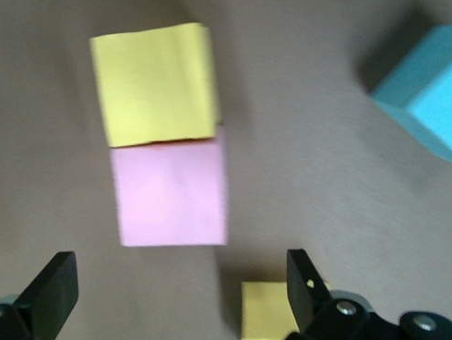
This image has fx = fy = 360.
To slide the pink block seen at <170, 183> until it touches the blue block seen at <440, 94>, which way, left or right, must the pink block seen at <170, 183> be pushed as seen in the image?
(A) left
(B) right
(B) right
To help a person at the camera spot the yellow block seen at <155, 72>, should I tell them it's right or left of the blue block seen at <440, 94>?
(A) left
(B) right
(A) left
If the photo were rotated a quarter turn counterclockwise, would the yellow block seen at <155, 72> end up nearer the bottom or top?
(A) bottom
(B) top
(A) bottom
